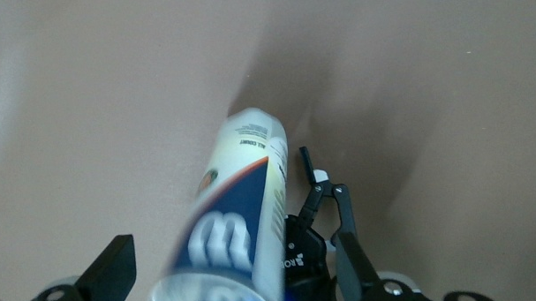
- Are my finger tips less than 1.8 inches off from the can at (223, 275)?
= yes
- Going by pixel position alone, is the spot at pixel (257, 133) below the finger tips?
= no
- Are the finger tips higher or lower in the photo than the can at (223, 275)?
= higher
